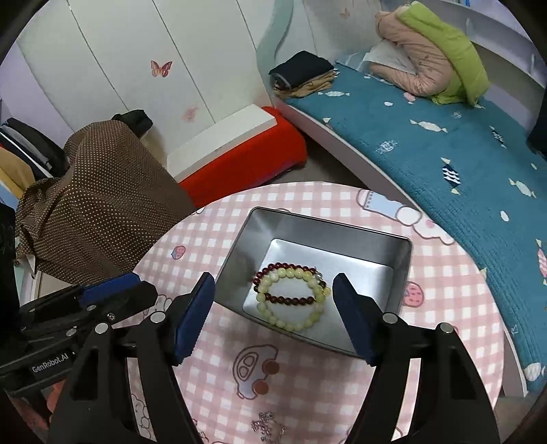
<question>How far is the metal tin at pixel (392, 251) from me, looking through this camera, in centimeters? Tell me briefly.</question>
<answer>Measured from the camera, the metal tin at pixel (392, 251) is 15.8 centimeters away.</answer>
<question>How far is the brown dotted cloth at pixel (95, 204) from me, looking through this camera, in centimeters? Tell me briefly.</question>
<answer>Measured from the camera, the brown dotted cloth at pixel (95, 204) is 42.2 centimeters away.</answer>
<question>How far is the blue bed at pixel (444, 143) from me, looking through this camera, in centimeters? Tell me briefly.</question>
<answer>Measured from the camera, the blue bed at pixel (444, 143) is 56.0 centimeters away.</answer>
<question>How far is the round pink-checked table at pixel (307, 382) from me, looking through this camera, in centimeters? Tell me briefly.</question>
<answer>Measured from the camera, the round pink-checked table at pixel (307, 382) is 15.5 centimeters away.</answer>
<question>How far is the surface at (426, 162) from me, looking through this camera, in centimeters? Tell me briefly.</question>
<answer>Measured from the camera, the surface at (426, 162) is 54.6 centimeters away.</answer>
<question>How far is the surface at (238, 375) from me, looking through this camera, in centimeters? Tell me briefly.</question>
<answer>Measured from the camera, the surface at (238, 375) is 17.4 centimeters away.</answer>
